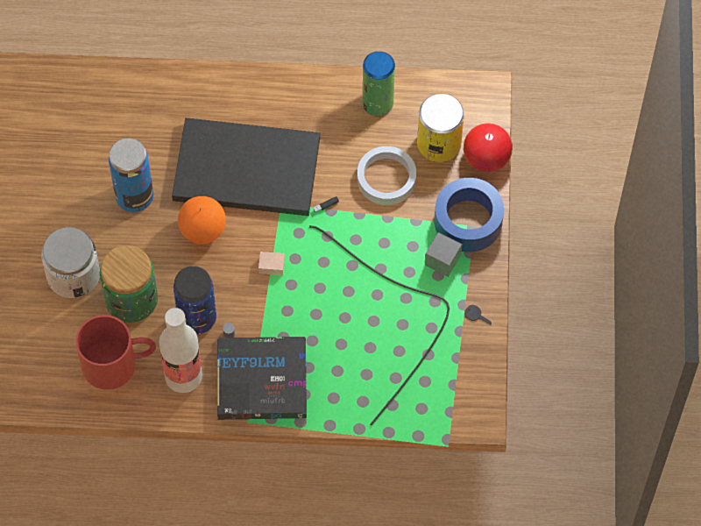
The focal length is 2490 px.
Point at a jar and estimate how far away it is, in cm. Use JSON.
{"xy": [128, 284], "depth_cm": 391.7}
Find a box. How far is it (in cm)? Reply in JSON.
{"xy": [261, 378], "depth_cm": 395.6}
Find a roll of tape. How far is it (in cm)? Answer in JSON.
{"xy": [392, 155], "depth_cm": 413.9}
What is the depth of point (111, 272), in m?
3.926
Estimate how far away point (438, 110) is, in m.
4.066
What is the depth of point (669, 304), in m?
3.806
